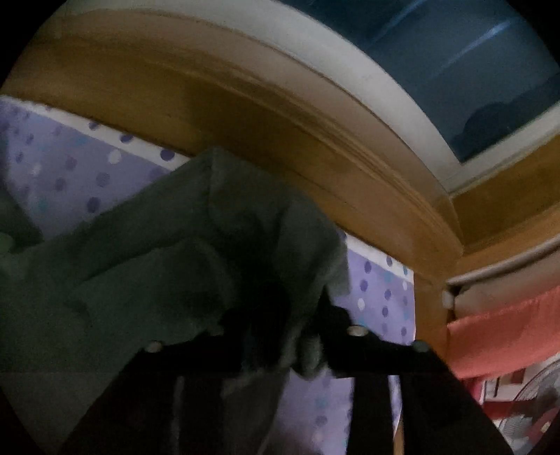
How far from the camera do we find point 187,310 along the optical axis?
0.12m

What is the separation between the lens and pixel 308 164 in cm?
18.0

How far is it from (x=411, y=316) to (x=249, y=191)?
308 millimetres

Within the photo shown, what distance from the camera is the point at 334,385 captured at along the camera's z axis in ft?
0.59

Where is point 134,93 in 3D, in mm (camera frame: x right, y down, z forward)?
(-132, -127, 124)

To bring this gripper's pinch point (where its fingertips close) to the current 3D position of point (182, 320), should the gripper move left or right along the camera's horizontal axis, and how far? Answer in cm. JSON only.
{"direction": "left", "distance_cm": 6.7}

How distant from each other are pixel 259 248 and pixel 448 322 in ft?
1.53

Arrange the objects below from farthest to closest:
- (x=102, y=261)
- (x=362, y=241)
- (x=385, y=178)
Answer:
(x=362, y=241) > (x=385, y=178) > (x=102, y=261)

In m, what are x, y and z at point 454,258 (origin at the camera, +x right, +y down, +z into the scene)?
(0.265, 0.034, 0.255)

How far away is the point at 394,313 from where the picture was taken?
0.26 meters

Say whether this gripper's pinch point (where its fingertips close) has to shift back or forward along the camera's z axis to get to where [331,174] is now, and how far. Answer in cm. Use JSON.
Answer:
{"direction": "forward", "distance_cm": 5.6}

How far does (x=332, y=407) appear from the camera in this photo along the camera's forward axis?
170 millimetres

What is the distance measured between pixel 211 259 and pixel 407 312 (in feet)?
0.97

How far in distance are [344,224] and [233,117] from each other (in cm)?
16.5

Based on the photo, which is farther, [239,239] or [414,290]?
[414,290]

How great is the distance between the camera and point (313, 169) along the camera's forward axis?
0.603ft

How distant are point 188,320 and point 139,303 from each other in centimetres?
3.7

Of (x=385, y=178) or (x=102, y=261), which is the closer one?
(x=102, y=261)

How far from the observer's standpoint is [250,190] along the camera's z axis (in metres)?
0.15

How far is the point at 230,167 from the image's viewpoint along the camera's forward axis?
15.7 cm

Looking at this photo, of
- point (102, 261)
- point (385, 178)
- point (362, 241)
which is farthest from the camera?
point (362, 241)

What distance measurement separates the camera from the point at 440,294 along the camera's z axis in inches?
14.40

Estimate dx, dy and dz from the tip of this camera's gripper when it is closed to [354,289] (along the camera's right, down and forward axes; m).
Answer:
(0.081, 0.026, 0.105)

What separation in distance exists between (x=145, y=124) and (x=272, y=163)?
13.3 centimetres

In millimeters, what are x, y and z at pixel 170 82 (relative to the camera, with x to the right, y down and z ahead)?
(-89, -122, 120)

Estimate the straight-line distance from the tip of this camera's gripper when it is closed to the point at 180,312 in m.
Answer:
0.07

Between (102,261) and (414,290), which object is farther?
(414,290)
